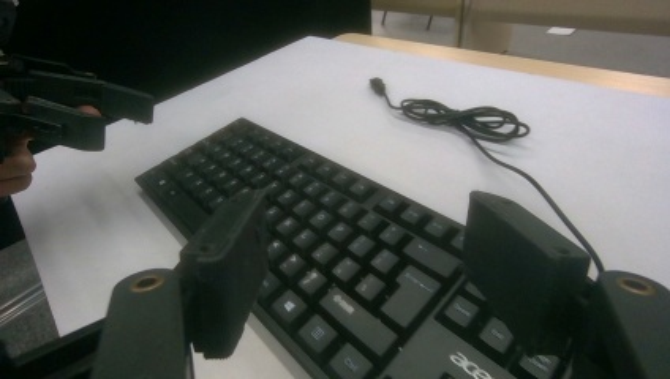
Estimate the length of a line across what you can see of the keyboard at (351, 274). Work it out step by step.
Real span ≈ 12.5 cm
Opposite edges: (279, 340), (427, 206)
Span in pixels = √((427 − 279)² + (340 − 206)²) = 200 px
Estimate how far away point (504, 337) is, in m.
0.159
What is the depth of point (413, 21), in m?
2.385
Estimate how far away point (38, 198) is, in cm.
34.7
